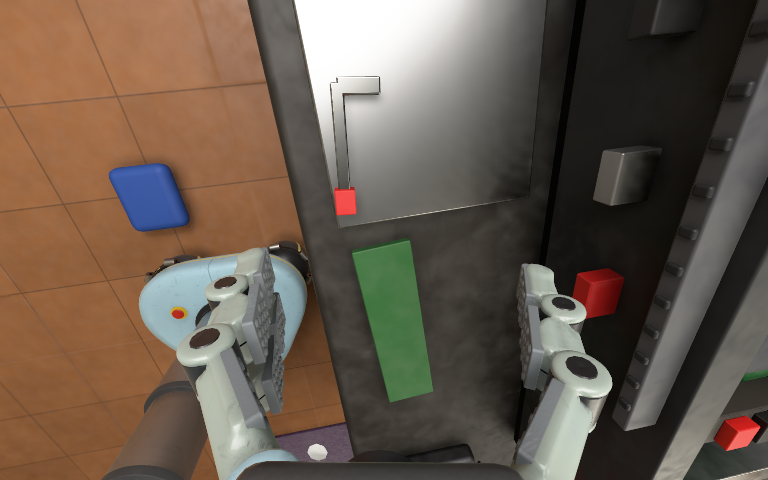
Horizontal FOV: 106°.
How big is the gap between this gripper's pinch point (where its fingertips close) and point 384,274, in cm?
25.7

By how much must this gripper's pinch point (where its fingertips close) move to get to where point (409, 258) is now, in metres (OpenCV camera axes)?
(0.029, 0.004, 0.251)

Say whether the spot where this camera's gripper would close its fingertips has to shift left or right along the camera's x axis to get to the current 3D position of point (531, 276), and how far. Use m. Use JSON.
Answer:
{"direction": "right", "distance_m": 0.058}

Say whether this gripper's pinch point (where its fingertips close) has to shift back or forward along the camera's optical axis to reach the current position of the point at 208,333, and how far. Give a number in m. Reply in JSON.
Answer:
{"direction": "back", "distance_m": 0.060}

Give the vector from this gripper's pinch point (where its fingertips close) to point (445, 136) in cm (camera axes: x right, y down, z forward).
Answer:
(6.7, -14.3, 19.6)

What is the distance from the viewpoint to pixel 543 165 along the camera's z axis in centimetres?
38.1

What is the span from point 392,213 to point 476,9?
0.230 metres

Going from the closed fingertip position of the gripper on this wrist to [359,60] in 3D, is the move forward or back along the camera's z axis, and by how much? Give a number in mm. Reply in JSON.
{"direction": "forward", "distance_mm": 154}

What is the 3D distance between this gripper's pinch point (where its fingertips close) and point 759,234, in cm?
23.2

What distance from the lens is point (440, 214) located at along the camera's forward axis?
1.274 feet

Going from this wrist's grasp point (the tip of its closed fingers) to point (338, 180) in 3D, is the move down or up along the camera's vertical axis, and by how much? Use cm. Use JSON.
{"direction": "up", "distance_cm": 8.9}

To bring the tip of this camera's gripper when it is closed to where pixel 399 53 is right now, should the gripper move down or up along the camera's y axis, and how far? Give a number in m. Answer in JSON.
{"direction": "up", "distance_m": 0.214}

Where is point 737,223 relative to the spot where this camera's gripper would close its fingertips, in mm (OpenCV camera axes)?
(220, -32, 40)

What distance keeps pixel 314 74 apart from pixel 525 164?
271 millimetres

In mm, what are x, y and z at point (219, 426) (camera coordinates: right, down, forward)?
(-37, 41, 64)

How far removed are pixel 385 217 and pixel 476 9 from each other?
0.780ft

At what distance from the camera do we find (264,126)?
0.960m

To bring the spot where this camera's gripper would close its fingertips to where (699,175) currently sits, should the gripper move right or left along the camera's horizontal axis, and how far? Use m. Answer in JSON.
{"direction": "right", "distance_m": 0.191}

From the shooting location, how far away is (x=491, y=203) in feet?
1.262

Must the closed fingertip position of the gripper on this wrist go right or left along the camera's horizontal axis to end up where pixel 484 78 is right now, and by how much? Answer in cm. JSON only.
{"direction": "right", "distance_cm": 10.6}
